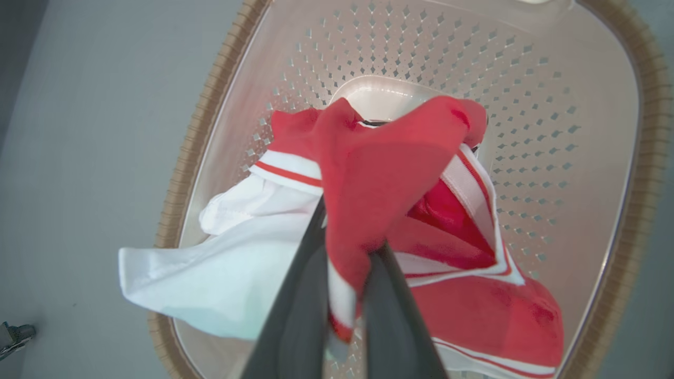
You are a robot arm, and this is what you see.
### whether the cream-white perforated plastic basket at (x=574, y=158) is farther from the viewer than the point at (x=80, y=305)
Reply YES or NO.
NO

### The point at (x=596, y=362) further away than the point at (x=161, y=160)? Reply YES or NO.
NO

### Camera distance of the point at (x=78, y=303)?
It's 35.8 centimeters away.

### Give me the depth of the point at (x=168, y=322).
It's about 13.9 centimeters away.

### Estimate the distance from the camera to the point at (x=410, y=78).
I'd estimate 26.1 centimeters.

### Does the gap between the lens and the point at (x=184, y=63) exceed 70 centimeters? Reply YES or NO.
NO

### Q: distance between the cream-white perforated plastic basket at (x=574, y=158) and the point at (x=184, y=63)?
Around 43.7 centimeters, point to point.

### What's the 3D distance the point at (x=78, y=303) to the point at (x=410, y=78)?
About 54.9 centimeters.

